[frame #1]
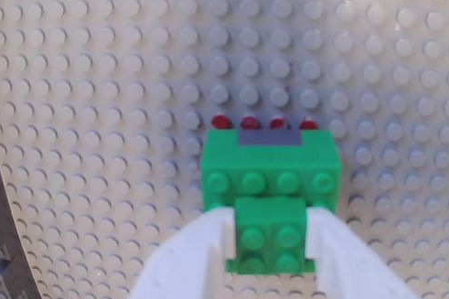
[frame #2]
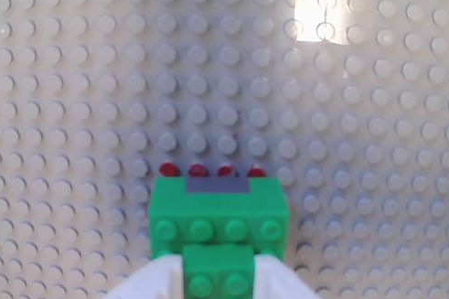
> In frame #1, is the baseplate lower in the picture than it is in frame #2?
No
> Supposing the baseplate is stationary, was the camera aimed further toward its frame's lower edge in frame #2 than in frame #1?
No
